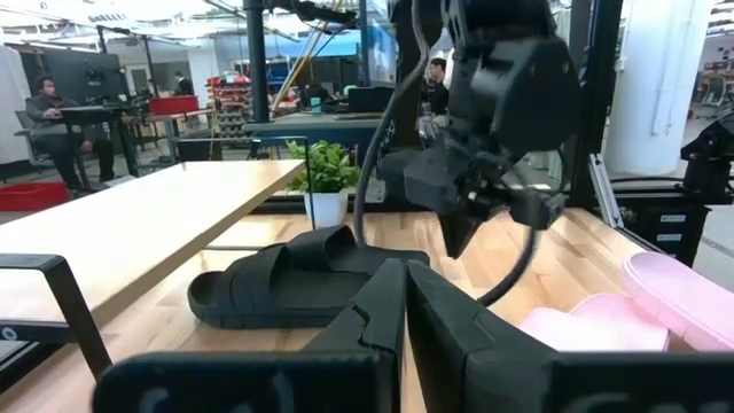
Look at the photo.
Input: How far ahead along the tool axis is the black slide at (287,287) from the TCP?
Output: 0.317m.
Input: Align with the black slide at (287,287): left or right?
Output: Left.
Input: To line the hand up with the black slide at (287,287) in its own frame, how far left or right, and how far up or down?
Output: 0.118m to the left, then 0.200m down.
